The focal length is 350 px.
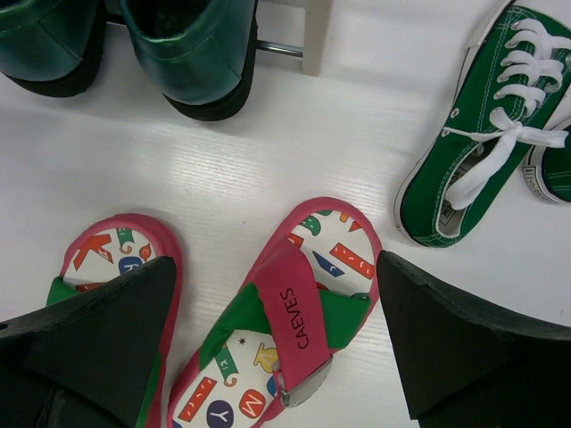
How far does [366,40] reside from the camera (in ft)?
1.063

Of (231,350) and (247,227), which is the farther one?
(247,227)

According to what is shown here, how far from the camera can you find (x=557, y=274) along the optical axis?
0.324 meters

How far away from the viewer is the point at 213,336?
0.255 meters

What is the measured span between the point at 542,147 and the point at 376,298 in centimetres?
19.4

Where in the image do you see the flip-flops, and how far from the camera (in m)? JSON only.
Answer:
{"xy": [268, 330], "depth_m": 0.252}

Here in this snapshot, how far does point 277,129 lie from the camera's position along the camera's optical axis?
0.327 m

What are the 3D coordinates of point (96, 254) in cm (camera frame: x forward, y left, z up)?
(30.0, 16.3, -3.2)

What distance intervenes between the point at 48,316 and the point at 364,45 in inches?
12.91

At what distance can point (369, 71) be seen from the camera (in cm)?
32.4

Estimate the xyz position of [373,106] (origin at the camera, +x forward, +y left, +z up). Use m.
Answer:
(0.325, -0.080, 0.102)

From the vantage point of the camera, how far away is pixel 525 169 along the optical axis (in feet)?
1.038

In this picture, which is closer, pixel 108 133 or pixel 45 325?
pixel 45 325

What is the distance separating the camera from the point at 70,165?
33.2 centimetres

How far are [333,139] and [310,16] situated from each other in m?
0.118

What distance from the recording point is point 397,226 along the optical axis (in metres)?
0.325

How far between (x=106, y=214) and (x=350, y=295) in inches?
9.34

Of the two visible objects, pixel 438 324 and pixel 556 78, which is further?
pixel 556 78
